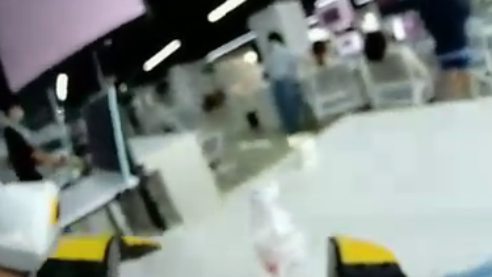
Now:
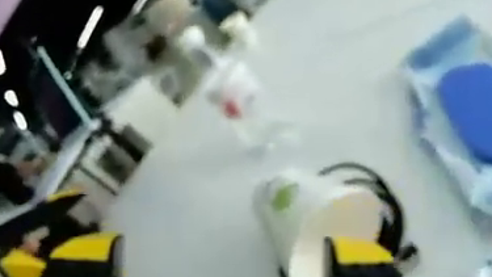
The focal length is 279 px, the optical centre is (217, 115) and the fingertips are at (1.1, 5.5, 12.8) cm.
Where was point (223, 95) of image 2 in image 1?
[270, 256]
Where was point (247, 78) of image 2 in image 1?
[299, 247]
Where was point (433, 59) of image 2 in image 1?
out of view
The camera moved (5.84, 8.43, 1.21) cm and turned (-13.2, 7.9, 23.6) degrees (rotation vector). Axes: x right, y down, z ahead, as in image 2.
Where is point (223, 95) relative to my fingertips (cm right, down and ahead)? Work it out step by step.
Same point in image 1: (270, 256)
Lens distortion: too large to triangulate
Depth by eye ≈ 30.8 cm
Right of the camera = (x - centre x) * depth / focal length = (223 - 217) * 30.8 / 279 = 0.7 cm
Down from the camera = (y - centre y) * depth / focal length = (95 - 115) * 30.8 / 279 = -2.2 cm
Offset = (right, down, depth) - fingertips = (0.7, -2.2, 30.8) - (1.1, 5.5, 12.8) = (-0.4, -7.7, 18.0) cm
If I closed now, would that point be between the fingertips? no
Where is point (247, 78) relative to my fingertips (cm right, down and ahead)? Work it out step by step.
Same point in image 1: (299, 247)
Lens distortion: too large to triangulate
Depth by eye ≈ 30.9 cm
Right of the camera = (x - centre x) * depth / focal length = (247 - 217) * 30.9 / 279 = 3.3 cm
Down from the camera = (y - centre y) * depth / focal length = (78 - 115) * 30.9 / 279 = -4.1 cm
Offset = (right, down, depth) - fingertips = (3.3, -4.1, 30.9) - (1.1, 5.5, 12.8) = (2.2, -9.6, 18.1) cm
If I closed now, would that point be between the fingertips? no
